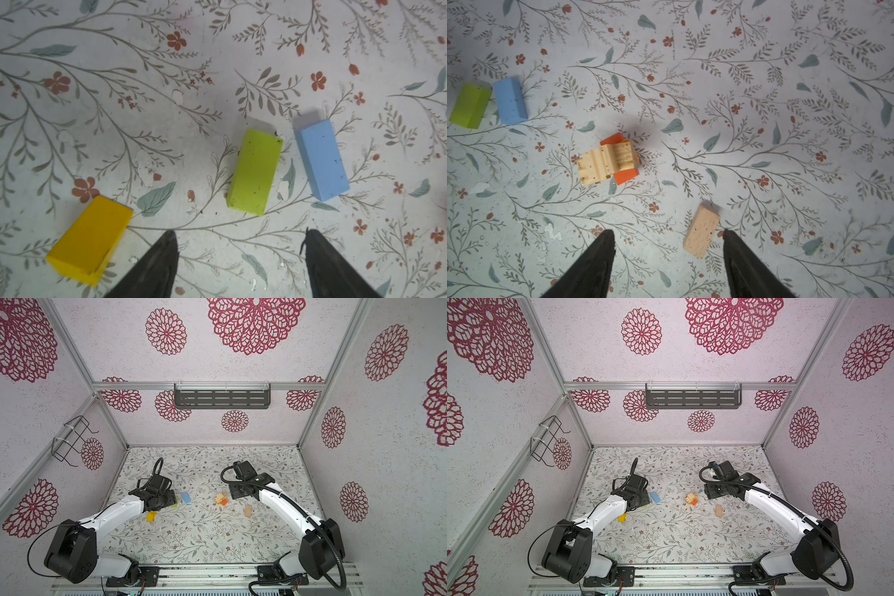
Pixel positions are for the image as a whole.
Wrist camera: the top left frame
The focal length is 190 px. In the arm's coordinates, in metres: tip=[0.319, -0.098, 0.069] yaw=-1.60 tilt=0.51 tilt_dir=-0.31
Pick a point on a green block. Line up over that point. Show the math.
Green block: at (254, 171)
Where the gripper would land: (230, 204)
Offset right in the image ≈ 0.018 m
Offset up in the image ≈ 0.023 m
Image right, in the arm's axes = (cos(yaw), sin(yaw)) = (cos(-1.60), sin(-1.60)) = (-0.029, -1.000)
Image up, in the arm's axes = (-sin(yaw), cos(yaw)) = (1.000, -0.029)
Move = offset right × image right + offset up × image up = 0.018 × (-0.029, -1.000) + 0.023 × (1.000, -0.029) = (0.022, -0.019) m
Target = tip + move = (0.319, -0.098) + (0.022, -0.019) = (0.341, -0.117) m
Length of the move = √(0.022² + (-0.019)²) = 0.029 m
Lined up before moving (within 0.02 m)? 0.029 ≥ 0.02, so no
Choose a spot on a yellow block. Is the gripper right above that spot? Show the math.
Yellow block: at (90, 238)
Where the gripper would land: (230, 204)
Offset right in the image ≈ -0.094 m
Offset up in the image ≈ -0.015 m
Image right, in the arm's axes = (cos(yaw), sin(yaw)) = (cos(-1.60), sin(-1.60)) = (-0.029, -1.000)
Image up, in the arm's axes = (-sin(yaw), cos(yaw)) = (1.000, -0.029)
Move = offset right × image right + offset up × image up = -0.094 × (-0.029, -1.000) + (-0.015) × (1.000, -0.029) = (-0.012, 0.094) m
Target = tip + move = (0.319, -0.098) + (-0.012, 0.094) = (0.307, -0.004) m
Length of the move = √((-0.012)² + 0.094²) = 0.095 m
Lined up (within 0.02 m)? 0.095 ≥ 0.02, so no
